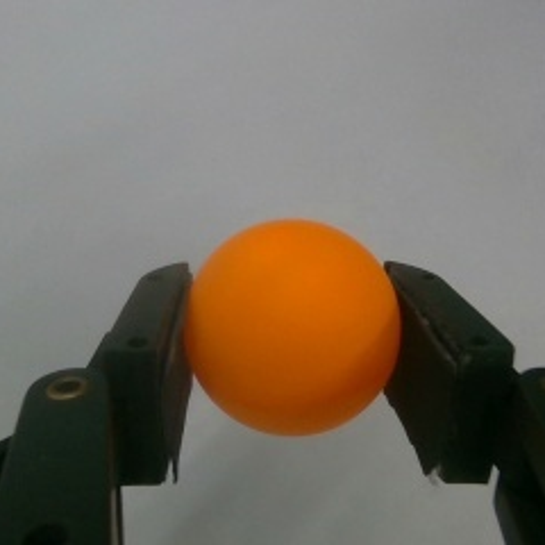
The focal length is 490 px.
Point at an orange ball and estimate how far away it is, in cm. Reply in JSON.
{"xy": [294, 328], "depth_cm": 7.0}
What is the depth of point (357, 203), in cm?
23.6
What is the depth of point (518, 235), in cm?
24.7
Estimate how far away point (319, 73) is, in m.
0.279
